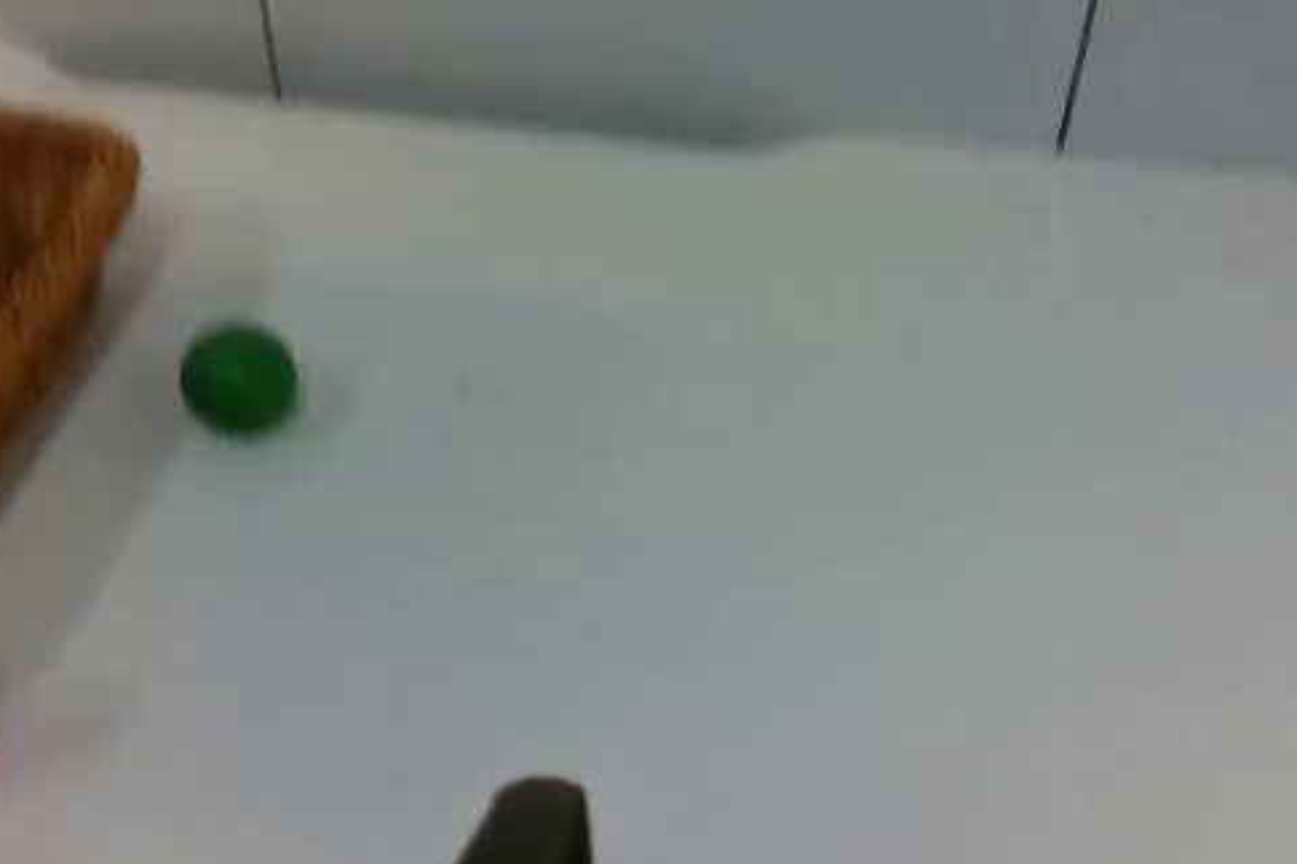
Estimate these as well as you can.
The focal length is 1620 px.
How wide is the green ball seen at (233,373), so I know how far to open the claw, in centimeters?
4
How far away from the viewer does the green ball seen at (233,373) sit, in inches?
24
